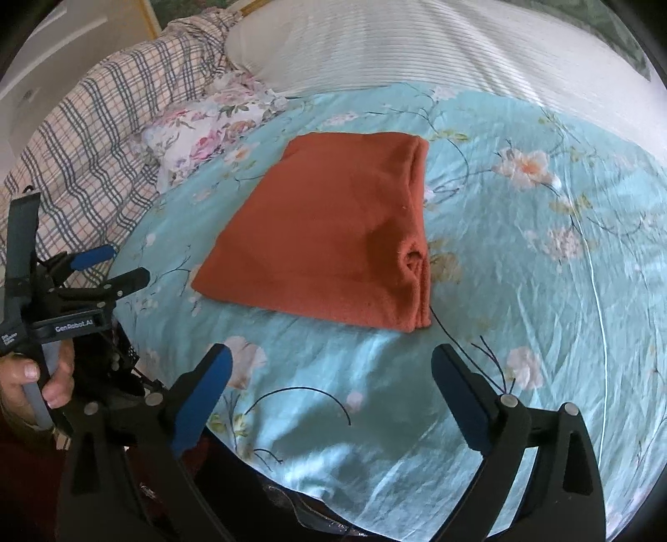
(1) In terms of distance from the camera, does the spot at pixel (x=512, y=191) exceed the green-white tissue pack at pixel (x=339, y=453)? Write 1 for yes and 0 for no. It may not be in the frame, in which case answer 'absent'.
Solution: absent
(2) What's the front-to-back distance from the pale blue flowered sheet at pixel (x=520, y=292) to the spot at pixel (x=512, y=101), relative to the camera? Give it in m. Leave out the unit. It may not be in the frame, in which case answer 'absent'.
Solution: 0.173
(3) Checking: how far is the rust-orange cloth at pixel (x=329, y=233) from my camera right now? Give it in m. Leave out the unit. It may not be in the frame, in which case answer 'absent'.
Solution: 0.242
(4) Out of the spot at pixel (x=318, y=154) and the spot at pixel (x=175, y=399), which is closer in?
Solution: spot at pixel (x=175, y=399)
